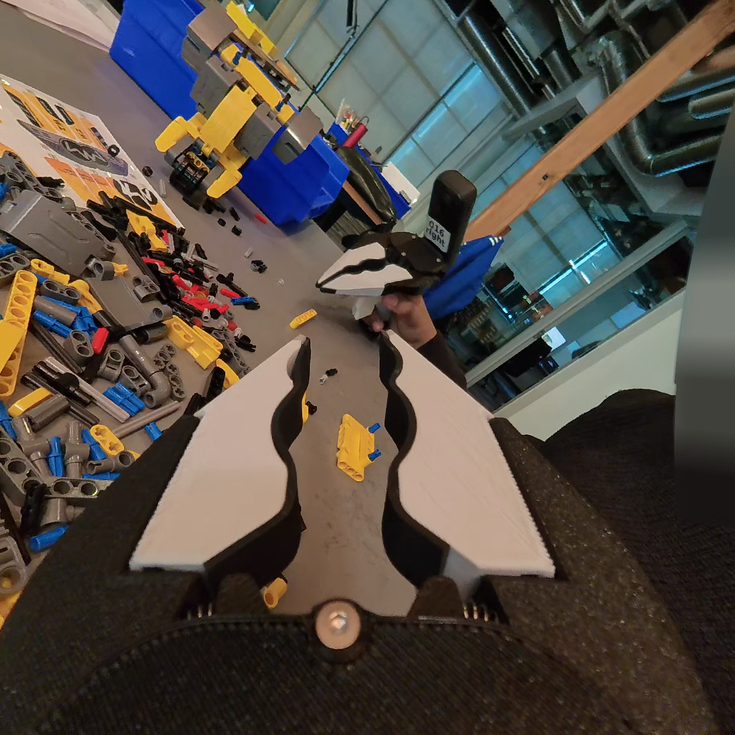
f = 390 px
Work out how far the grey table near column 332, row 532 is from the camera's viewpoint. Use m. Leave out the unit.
0.223
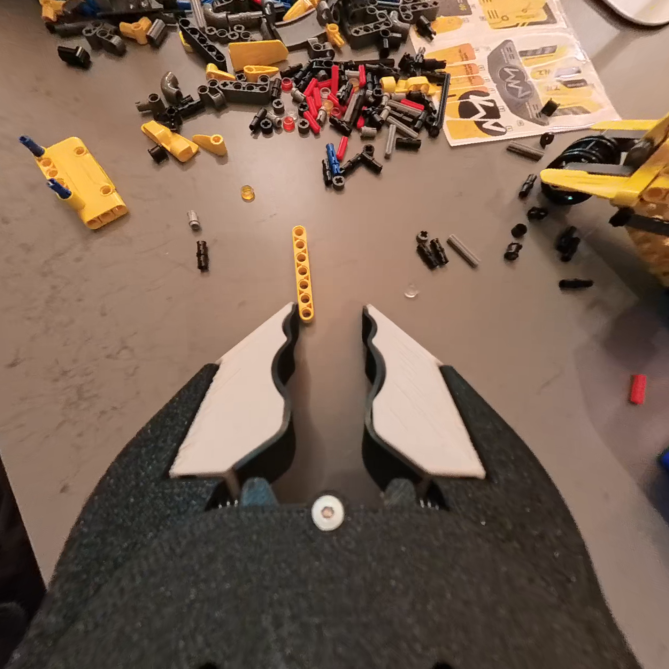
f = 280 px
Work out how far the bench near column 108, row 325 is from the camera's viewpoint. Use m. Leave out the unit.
0.149
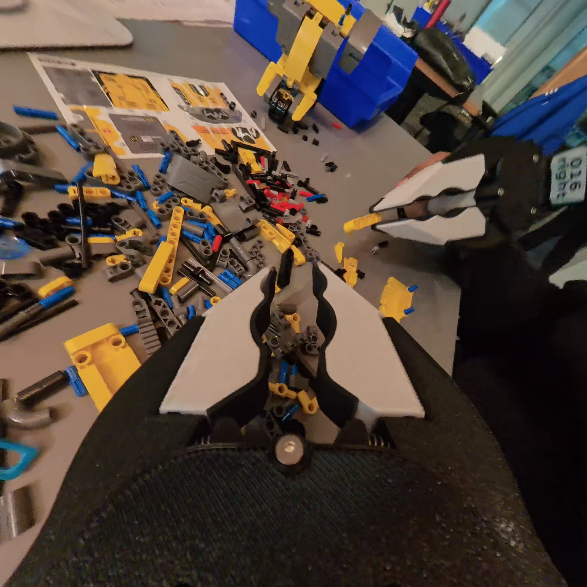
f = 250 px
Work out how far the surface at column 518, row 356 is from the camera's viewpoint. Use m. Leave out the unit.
0.283
